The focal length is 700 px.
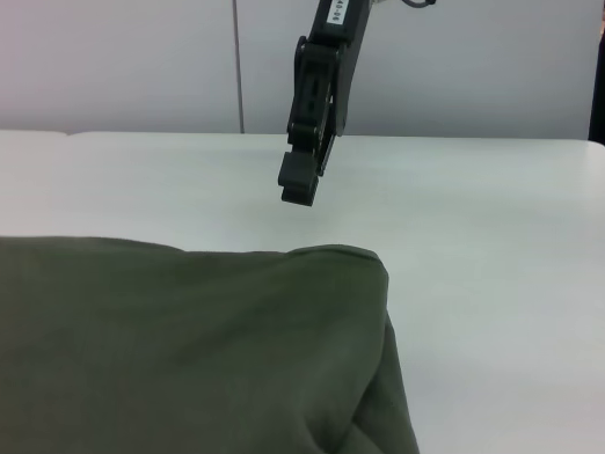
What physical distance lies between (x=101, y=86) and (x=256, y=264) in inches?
21.60

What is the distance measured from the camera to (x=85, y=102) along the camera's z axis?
83.6 centimetres

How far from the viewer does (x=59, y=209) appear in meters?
0.573

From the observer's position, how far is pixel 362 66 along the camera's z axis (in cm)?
76.1

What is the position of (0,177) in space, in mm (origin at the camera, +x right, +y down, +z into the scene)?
(-283, -46, 661)

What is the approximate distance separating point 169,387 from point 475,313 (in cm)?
18.7

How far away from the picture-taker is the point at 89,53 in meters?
0.812

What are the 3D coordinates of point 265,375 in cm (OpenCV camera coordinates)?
(-1.4, 5.7, 27.1)

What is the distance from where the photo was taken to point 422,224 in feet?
1.692

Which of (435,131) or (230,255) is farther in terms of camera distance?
(435,131)

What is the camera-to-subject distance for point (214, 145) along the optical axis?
752 mm

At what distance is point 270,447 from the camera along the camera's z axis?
0.715 feet

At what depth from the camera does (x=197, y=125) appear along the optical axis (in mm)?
818

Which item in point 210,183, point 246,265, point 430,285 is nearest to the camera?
point 246,265

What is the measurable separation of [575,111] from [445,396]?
19.85 inches

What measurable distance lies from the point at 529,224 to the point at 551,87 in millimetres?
274

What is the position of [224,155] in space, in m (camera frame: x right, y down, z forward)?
(-0.079, -0.072, 0.710)

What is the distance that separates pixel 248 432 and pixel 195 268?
0.130 m

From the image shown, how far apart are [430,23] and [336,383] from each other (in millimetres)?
561

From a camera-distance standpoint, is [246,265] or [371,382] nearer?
[371,382]

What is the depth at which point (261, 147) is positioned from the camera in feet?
2.408

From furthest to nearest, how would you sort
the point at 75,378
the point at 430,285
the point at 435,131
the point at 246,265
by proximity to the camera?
the point at 435,131 > the point at 430,285 > the point at 246,265 > the point at 75,378

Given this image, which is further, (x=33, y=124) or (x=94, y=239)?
(x=33, y=124)
